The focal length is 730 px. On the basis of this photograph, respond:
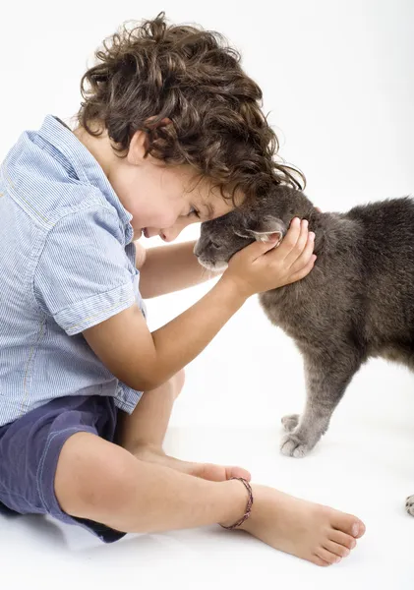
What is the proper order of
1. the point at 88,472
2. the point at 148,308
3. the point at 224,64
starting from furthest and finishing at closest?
1. the point at 148,308
2. the point at 224,64
3. the point at 88,472

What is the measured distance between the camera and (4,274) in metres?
1.27

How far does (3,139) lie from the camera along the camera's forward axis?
225 cm

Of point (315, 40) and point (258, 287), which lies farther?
point (315, 40)

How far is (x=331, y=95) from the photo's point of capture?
2395 mm

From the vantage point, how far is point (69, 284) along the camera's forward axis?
1.22 metres

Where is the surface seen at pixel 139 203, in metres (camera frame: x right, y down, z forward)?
(-0.13, -0.18, 1.39)

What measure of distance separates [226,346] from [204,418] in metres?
0.41

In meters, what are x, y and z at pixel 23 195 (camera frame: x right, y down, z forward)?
(-0.32, -0.17, 1.27)

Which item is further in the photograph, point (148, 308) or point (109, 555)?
point (148, 308)

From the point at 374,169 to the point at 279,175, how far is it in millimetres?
898

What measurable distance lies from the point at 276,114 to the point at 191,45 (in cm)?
101

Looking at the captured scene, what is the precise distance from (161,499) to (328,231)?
741 mm

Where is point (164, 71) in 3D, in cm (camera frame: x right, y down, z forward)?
(-8, -42, 135)

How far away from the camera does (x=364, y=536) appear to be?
1.26 m

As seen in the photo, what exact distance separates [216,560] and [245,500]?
12 cm

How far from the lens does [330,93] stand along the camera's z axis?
2.39 m

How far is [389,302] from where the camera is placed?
1.59 meters

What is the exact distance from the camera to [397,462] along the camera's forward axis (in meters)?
1.56

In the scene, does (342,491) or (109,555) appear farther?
(342,491)

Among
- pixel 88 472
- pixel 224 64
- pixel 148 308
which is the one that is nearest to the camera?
pixel 88 472

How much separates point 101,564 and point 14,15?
1.75 metres

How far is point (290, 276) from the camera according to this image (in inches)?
60.9
